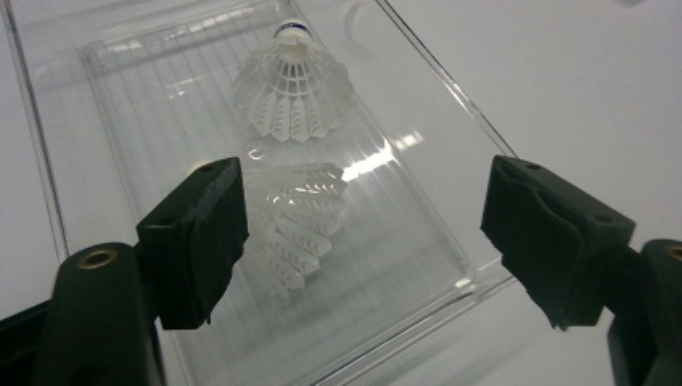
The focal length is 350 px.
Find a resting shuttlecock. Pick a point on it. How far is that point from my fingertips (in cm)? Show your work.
Where the fingertips would meet: pixel (372, 213), depth ~ 11.2 cm
Resting shuttlecock: pixel (291, 84), depth ~ 21.8 cm
Ahead = object depth - fingertip depth = 21.8 - 11.2 = 10.6 cm
Right of the fingertips ~ -4.1 cm
Down from the fingertips ~ -7.4 cm
Straight-line distance = sqrt(ahead**2 + right**2 + down**2) = sqrt(10.6**2 + (-4.1)**2 + (-7.4)**2) = 13.6 cm
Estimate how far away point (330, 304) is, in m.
0.177
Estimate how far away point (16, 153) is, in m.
0.199
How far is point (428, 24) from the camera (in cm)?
27.5
